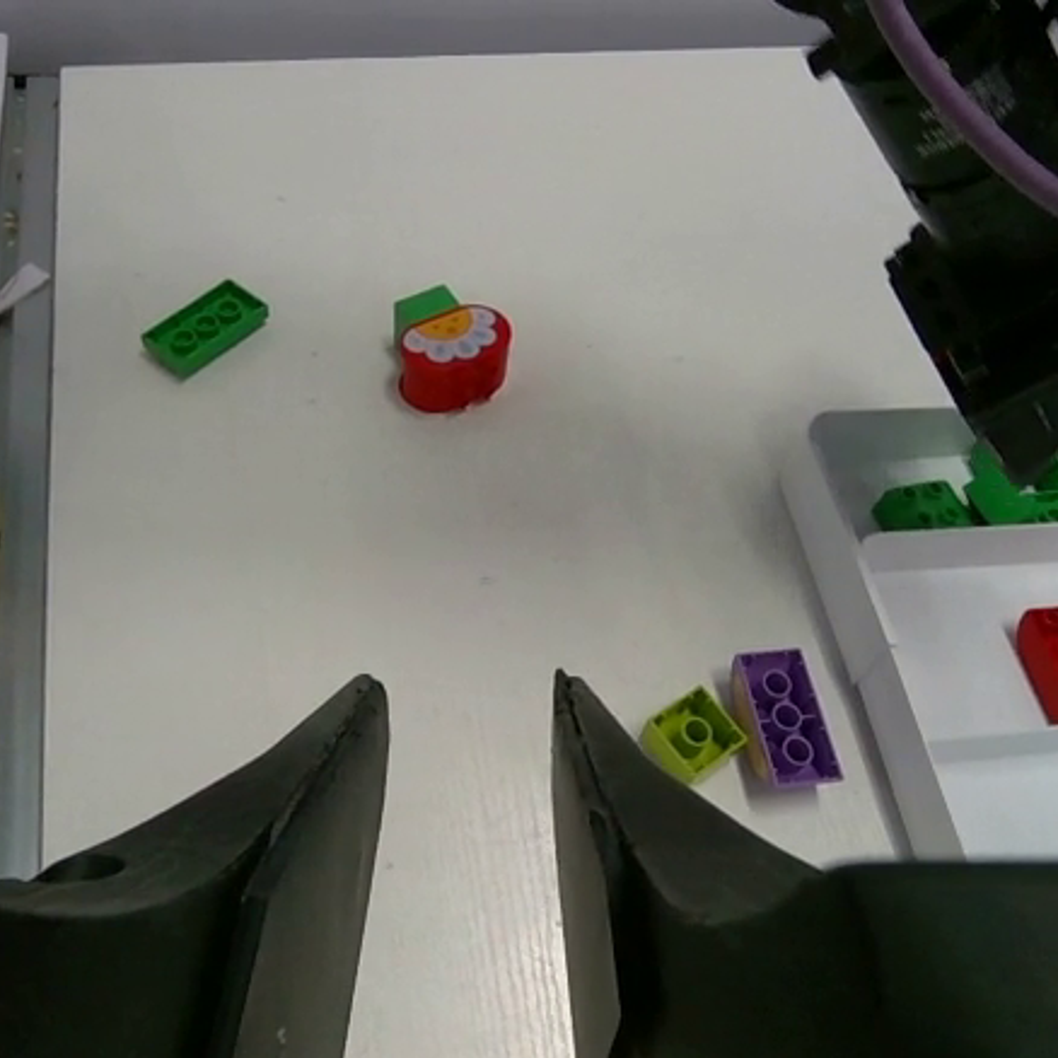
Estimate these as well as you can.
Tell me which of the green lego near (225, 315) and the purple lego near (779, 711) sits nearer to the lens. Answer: purple lego
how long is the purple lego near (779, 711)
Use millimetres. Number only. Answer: 63
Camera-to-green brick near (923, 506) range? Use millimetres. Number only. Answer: 487
